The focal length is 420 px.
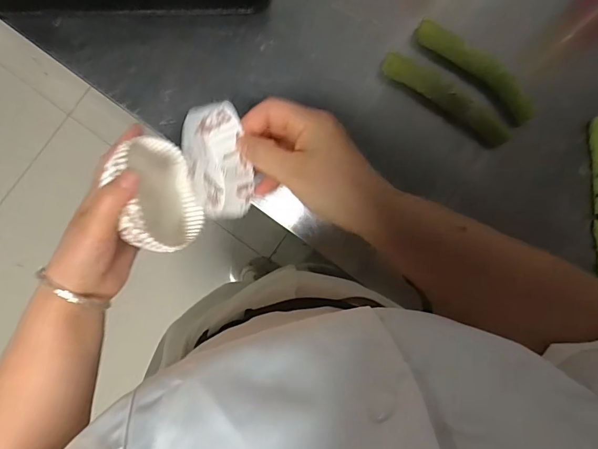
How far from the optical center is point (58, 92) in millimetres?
1444

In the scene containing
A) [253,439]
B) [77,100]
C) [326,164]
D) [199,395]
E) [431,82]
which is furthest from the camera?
[77,100]

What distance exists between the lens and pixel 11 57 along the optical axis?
1.419 m

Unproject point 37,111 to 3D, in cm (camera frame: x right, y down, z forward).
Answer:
(-92.5, -40.1, 147.4)

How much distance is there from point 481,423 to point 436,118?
1.576ft

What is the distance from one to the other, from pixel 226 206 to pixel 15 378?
0.701 feet

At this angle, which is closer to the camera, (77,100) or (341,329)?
(341,329)

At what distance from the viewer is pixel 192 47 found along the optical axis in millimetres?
567

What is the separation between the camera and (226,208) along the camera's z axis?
1.126 feet

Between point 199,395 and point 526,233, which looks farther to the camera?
point 526,233

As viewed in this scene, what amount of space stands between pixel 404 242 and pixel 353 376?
127 millimetres

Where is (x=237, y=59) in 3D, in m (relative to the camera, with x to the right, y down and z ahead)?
(-0.084, -0.224, 0.566)

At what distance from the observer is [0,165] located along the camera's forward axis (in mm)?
1501

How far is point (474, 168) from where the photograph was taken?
596 millimetres

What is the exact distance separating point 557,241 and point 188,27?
0.609 metres

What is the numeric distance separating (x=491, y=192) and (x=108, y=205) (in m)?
0.509

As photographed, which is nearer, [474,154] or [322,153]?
[322,153]

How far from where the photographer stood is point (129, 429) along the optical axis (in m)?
0.208

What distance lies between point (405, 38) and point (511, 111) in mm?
182

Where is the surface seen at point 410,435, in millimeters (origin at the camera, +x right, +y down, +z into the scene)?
(48, 90, 178)

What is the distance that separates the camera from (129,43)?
1.853ft

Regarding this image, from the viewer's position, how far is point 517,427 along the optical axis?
0.583 ft

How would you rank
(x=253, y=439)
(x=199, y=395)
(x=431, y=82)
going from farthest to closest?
1. (x=431, y=82)
2. (x=199, y=395)
3. (x=253, y=439)
